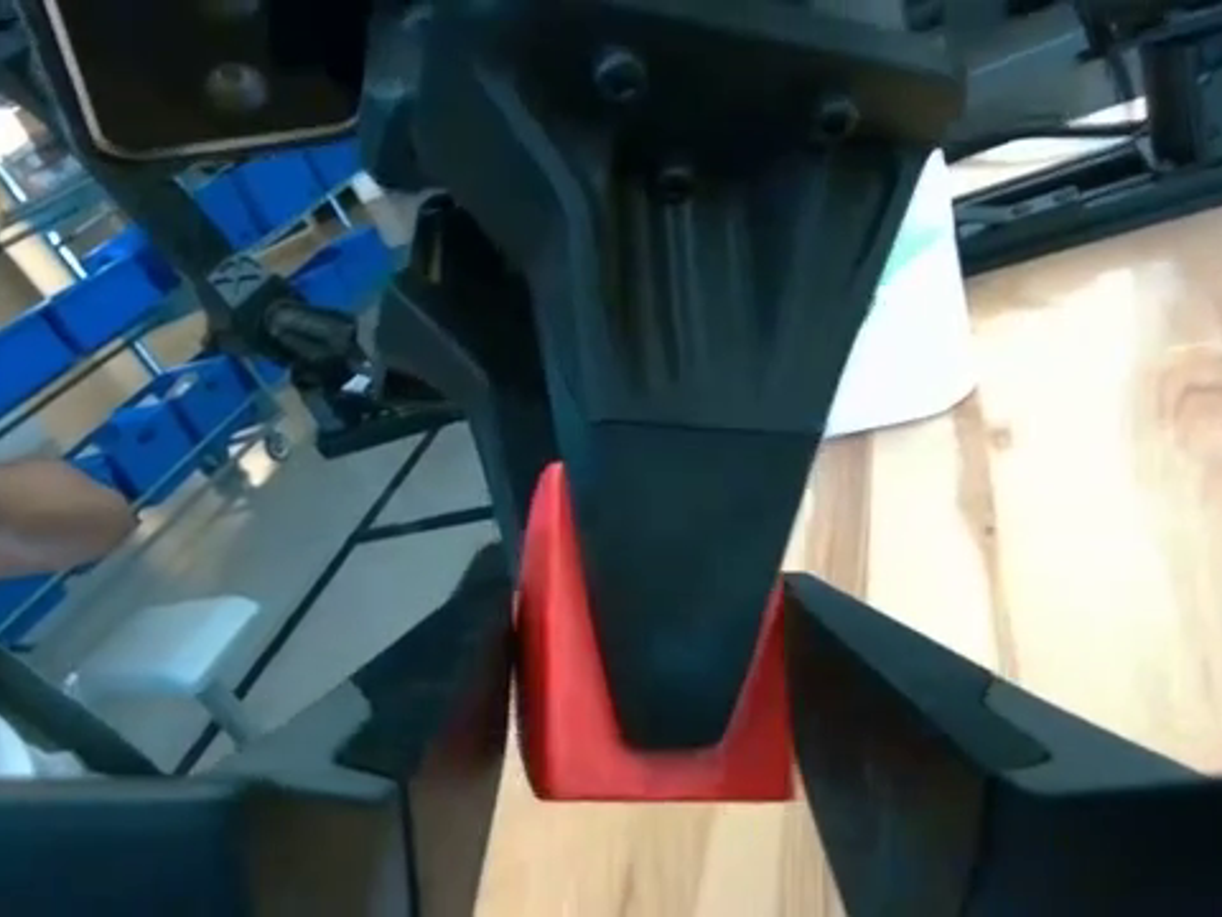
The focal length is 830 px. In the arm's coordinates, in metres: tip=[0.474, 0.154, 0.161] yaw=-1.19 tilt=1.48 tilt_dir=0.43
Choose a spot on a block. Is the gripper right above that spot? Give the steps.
Block: at (566, 701)
Spot straight below the gripper: (642, 605)
Error right in the image ≈ -0.007 m
Error up in the image ≈ -0.019 m
Image right, in the arm's axes = (cos(yaw), sin(yaw)) = (cos(-1.19), sin(-1.19)) = (0.372, -0.928)
Image up, in the arm's axes = (-sin(yaw), cos(yaw)) = (0.928, 0.372)
Move = error right · image right + error up · image up = -0.007 · (0.372, -0.928) + (-0.019) · (0.928, 0.372) = (-0.020, -0.001) m
Target = tip + move = (0.474, 0.154) + (-0.020, -0.001) = (0.454, 0.153) m
Distance to move = √((-0.020)² + (-0.001)²) = 0.02002 m
Lined up (within 0.02 m)? 0.02002 ≥ 0.02, so no
